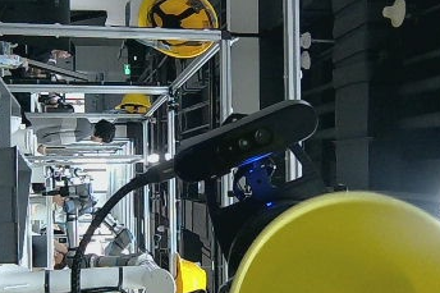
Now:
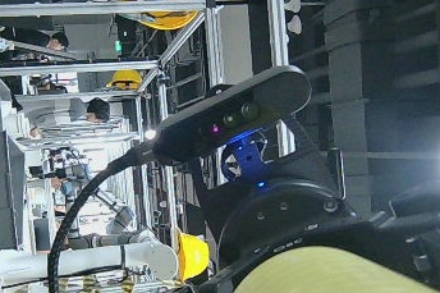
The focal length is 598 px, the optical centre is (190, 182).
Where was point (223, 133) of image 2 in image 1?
moved
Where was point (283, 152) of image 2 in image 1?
moved
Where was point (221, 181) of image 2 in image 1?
moved
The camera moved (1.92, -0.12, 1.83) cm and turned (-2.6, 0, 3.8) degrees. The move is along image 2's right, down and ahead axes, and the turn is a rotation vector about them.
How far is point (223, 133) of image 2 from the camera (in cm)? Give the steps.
Same point in image 1: it moved, so can't triangulate
Estimated depth ≈ 30.4 cm
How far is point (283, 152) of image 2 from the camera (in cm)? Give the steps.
Same point in image 1: it moved, so can't triangulate
Estimated depth ≈ 33.0 cm
